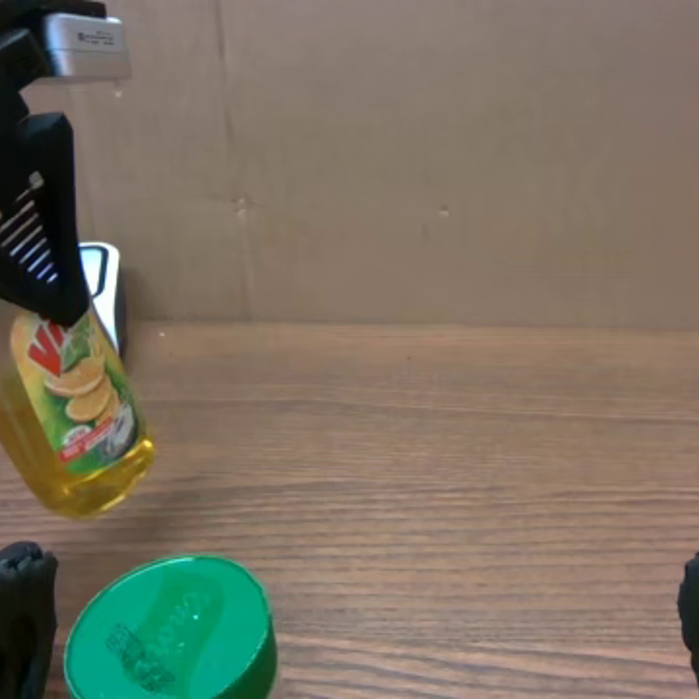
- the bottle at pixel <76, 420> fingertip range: 21.6 centimeters
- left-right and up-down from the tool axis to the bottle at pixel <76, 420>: 13.1 centimeters to the left, then 6.9 centimeters down
